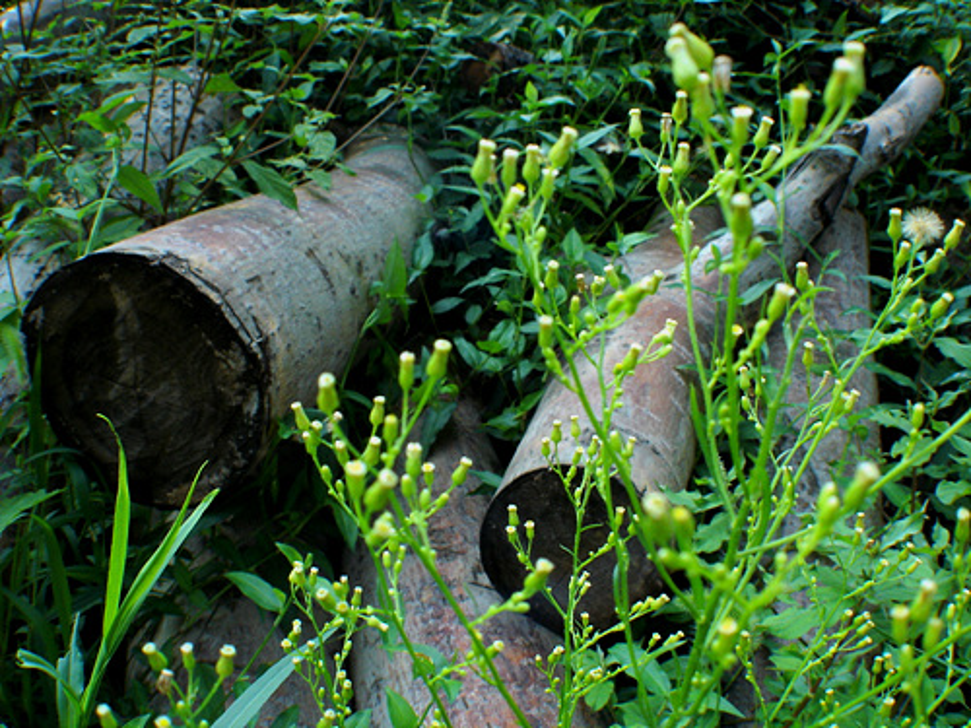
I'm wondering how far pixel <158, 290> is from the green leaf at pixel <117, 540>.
I'd say 263 millimeters.
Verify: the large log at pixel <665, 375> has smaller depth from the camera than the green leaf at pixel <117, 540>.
no
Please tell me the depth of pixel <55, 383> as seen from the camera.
The camera is 1010 millimeters from pixel <55, 383>.
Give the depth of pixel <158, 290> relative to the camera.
Pixel <158, 290> sits about 961 millimeters away.
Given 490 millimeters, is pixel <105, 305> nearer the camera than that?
no
